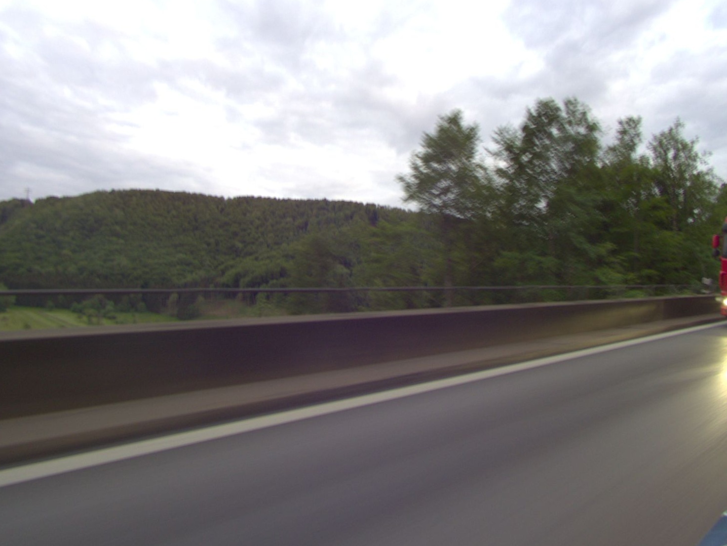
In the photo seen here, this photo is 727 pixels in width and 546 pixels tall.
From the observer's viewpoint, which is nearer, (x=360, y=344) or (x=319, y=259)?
(x=360, y=344)

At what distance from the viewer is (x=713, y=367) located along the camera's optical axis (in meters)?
8.25

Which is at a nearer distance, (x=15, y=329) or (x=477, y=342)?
(x=15, y=329)

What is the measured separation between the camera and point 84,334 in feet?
15.2

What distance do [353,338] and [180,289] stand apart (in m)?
2.51

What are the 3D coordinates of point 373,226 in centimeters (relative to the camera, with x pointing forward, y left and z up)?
(5647, -112, 515)

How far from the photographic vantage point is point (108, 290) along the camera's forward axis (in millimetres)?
4928

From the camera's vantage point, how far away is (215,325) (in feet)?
18.3

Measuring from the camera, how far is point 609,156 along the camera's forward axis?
55.4 meters

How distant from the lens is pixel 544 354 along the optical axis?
363 inches

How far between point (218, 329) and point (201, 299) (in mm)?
392

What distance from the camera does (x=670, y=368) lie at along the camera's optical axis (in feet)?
26.6

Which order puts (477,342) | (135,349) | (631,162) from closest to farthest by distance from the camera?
(135,349)
(477,342)
(631,162)

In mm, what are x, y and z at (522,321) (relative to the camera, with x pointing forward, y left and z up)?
(10134, -3242, -947)

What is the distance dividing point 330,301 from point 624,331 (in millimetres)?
52670

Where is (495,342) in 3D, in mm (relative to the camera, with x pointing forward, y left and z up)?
(9425, -2505, -1271)

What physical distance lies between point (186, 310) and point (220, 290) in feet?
1.67

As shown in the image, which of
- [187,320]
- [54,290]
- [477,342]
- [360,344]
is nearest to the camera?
[54,290]

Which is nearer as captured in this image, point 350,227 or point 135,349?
point 135,349

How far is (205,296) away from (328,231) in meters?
52.2

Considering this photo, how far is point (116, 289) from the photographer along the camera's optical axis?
16.3 feet

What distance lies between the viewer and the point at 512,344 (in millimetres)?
9683

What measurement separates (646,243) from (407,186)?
26418 millimetres
